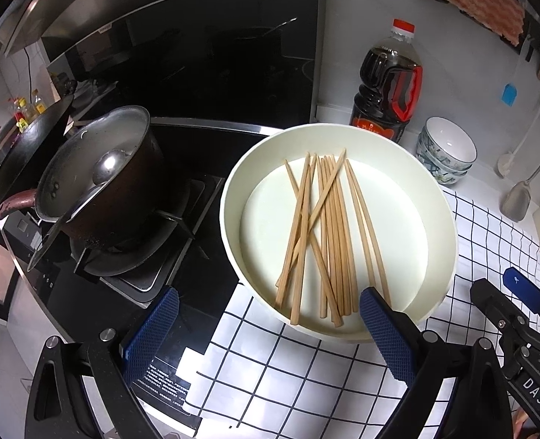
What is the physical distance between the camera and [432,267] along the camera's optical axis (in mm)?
231

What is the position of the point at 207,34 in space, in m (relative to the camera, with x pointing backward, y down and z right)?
(-0.276, -0.311, -0.104)

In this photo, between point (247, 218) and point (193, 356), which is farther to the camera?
point (247, 218)

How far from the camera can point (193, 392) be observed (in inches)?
7.01

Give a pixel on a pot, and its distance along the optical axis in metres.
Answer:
[100,180], 0.276 metres

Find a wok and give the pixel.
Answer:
[26,151]

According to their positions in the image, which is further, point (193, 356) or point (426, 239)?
point (426, 239)

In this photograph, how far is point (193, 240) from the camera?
30.3 cm

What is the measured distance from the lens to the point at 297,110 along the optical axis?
1.191ft

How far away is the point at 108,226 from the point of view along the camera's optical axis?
20.1cm

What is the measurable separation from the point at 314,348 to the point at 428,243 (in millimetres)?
210

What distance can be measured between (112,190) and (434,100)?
0.525 m

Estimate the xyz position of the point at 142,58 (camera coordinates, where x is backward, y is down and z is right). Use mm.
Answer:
(-345, -358, -280)

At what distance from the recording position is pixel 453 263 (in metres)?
0.191

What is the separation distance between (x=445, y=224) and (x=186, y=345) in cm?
36.0

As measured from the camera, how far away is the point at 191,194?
340 millimetres

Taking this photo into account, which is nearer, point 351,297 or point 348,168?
point 351,297

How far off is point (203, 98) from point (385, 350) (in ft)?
1.569

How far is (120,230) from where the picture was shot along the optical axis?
218 millimetres
